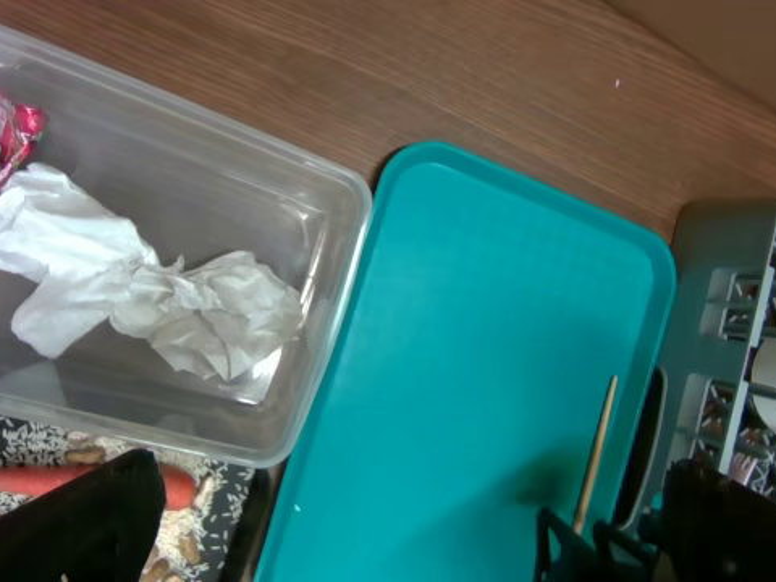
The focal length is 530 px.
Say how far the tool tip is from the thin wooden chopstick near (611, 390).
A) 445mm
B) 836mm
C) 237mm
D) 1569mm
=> A)
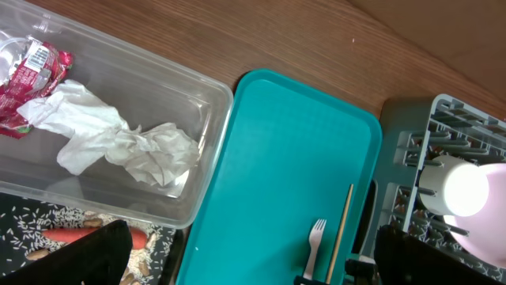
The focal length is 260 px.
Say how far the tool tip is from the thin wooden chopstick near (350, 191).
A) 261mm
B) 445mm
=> B)
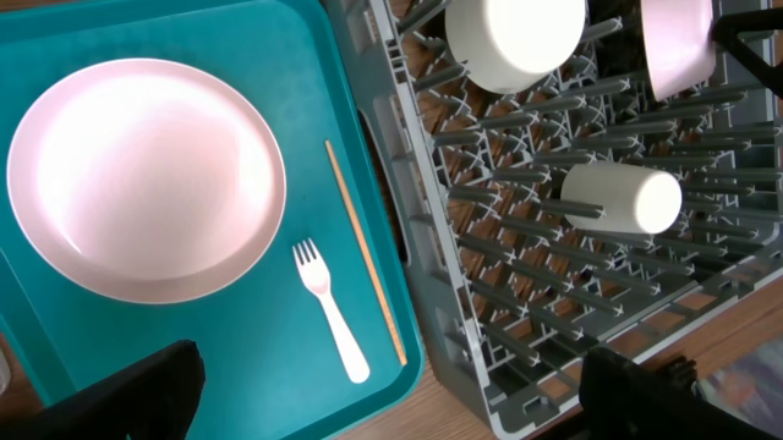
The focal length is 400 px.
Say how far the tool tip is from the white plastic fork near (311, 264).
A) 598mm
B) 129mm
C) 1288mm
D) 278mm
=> D)
